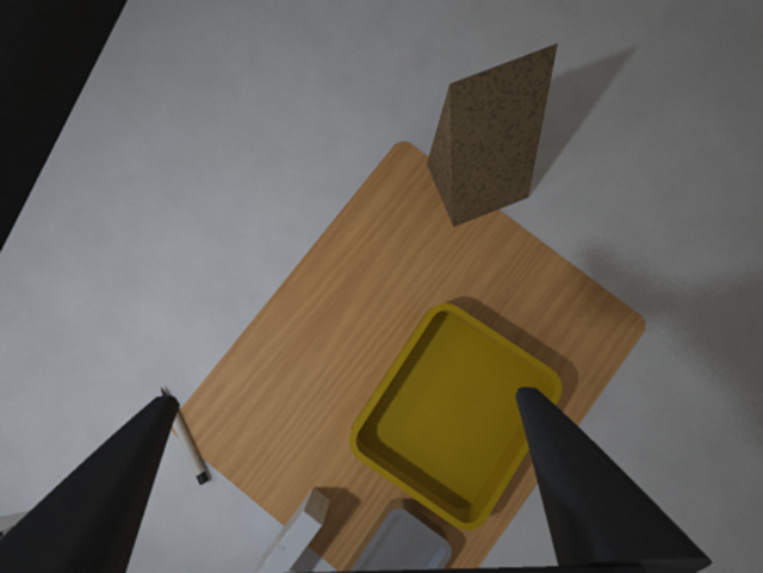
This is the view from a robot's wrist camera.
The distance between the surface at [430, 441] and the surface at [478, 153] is 9.8 inches.
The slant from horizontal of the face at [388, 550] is 0 deg.
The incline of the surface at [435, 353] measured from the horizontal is 0 deg.
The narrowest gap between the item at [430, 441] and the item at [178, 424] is 5.1 inches.
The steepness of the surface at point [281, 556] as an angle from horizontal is 0 deg.
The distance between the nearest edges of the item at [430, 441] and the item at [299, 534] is 2.0 inches.
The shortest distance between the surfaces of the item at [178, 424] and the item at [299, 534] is 3.0 inches.
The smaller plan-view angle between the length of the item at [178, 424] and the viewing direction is 31 deg.
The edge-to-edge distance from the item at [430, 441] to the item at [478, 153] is 3.0 inches.
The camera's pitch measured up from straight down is 6 deg.
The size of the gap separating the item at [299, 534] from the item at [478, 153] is 10.6 inches.
